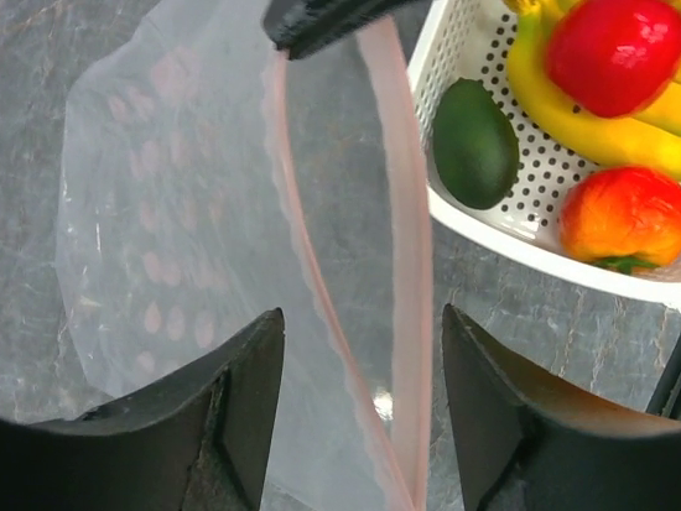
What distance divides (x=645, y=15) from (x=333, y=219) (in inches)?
9.68

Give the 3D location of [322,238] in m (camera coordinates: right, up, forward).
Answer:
(-0.014, 0.014, 0.395)

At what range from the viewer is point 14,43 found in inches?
18.43

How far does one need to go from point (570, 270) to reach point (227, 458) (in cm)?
24.3

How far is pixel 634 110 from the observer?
0.291m

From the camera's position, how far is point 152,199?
0.425 meters

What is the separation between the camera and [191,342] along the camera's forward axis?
402 millimetres

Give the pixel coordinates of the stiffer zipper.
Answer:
(412,282)

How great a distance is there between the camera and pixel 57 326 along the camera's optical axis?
42.4 centimetres

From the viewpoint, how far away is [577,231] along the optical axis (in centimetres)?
30.2

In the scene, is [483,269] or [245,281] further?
[245,281]

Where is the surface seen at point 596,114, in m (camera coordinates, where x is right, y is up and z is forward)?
(0.162, 0.090, 0.298)

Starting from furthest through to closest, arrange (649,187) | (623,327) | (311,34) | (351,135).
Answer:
1. (351,135)
2. (623,327)
3. (649,187)
4. (311,34)

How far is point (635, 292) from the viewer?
0.880 feet

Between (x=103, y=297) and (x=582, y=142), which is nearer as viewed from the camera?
(x=582, y=142)

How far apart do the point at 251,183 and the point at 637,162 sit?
28.9cm

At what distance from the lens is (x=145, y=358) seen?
1.336ft

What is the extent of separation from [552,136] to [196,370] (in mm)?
339
